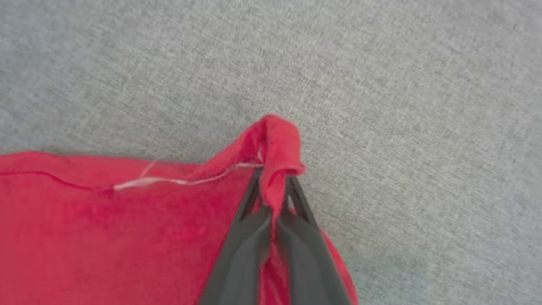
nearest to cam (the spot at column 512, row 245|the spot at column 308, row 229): The spot at column 308, row 229.
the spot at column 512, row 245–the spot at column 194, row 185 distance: 14.1cm.
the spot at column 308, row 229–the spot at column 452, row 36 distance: 10.8cm.
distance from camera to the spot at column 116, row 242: 10.4cm.
